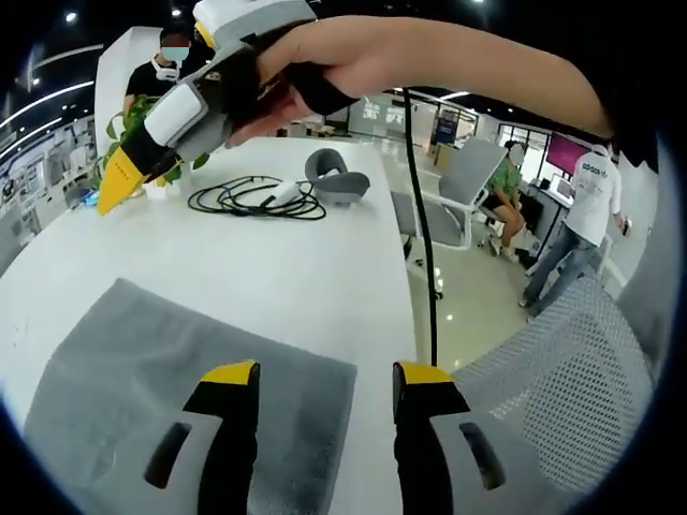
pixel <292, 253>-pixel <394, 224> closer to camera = pixel <292, 253>
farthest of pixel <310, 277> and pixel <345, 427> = pixel <310, 277>
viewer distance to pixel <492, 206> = 1998 mm
